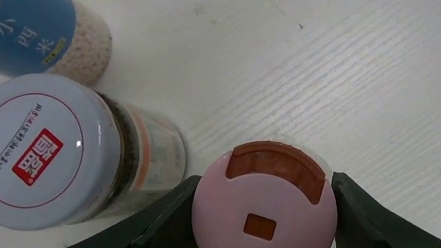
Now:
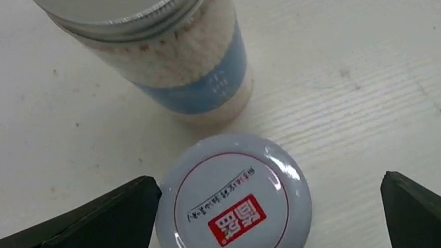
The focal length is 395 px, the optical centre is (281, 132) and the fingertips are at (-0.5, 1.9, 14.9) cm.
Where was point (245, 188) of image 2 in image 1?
[38, 125]
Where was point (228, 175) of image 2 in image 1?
[21, 116]
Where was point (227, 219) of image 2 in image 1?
[28, 159]
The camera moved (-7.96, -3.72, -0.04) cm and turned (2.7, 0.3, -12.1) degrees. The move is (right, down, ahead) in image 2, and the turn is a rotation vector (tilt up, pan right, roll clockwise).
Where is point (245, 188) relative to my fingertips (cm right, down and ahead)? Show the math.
Match in image 1: (38, 125)
Lens distortion: small
Without the rotation = (38, 125) rotated by (-2.7, -0.3, 12.1) degrees = (41, 92)
Shift in x = 41 − 245 = -204 px
Pixels from centre = 41 − 281 = -240 px
Depth = (focal length × move right − pixels from centre × move ahead) ÷ shift = (395 × (-7.96) − (-240) × (-0.04)) ÷ (-204) = (-3144.2 − 9.6) ÷ (-204) = -3153.8 ÷ (-204) = 15.5 cm
Right of the camera = (x − centre x) × depth ÷ focal length = (245 − 281) × 15.5 ÷ 395 = -1.4 cm
Down from the camera = (y − centre y) × depth ÷ focal length = (188 − 132) × 15.5 ÷ 395 = 2.2 cm
From the fingertips = (right, down, depth) − fingertips = (-1.4, 2.2, 15.5) − (-0.5, 1.9, 14.9) = (-0.9, 0.3, 0.6) cm
If I closed now, would that point be between the fingertips? yes
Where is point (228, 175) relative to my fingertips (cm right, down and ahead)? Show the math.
Match in image 1: (21, 116)
Lens distortion: small
Without the rotation = (21, 116) rotated by (-2.7, -0.3, 12.1) degrees = (26, 80)
Shift in x = 26 − 228 = -202 px
Pixels from centre = 26 − 281 = -255 px
Depth = (focal length × move right − pixels from centre × move ahead) ÷ shift = (395 × (-7.96) − (-255) × (-0.04)) ÷ (-202) = (-3144.2 − 10.2) ÷ (-202) = -3154.4 ÷ (-202) = 15.6 cm
Right of the camera = (x − centre x) × depth ÷ focal length = (228 − 281) × 15.6 ÷ 395 = -2.1 cm
Down from the camera = (y − centre y) × depth ÷ focal length = (175 − 132) × 15.6 ÷ 395 = 1.7 cm
From the fingertips = (right, down, depth) − fingertips = (-2.1, 1.7, 15.6) − (-0.5, 1.9, 14.9) = (-1.6, -0.2, 0.7) cm
If I closed now, would that point be between the fingertips? maybe
